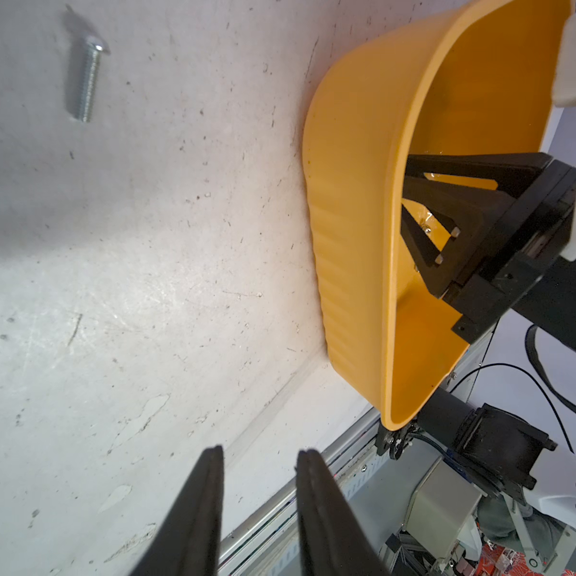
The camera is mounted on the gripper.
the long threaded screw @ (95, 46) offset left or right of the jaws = Left by 0.051 meters
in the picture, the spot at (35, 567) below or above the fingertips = Below
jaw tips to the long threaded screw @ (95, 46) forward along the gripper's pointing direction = 0.055 meters
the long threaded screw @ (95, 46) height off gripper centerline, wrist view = Up by 0.104 meters
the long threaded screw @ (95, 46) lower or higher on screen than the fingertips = Higher
